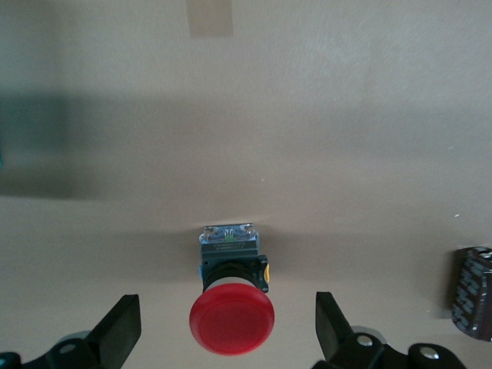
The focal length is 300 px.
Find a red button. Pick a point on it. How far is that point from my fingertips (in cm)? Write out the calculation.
Where the fingertips would meet: at (229, 300), depth: about 16.4 cm
Red button: at (233, 315), depth: about 12.9 cm
Ahead = object depth - fingertip depth = 12.9 - 16.4 = -3.5 cm
Right of the fingertips: about 0.4 cm
Down from the fingertips: about -0.7 cm
Straight-line distance = sqrt(ahead^2 + right^2 + down^2) = sqrt((-3.5)^2 + 0.4^2 + (-0.7)^2) = 3.6 cm
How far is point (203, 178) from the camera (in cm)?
18.8
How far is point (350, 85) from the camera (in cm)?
17.7
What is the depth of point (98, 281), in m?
0.205
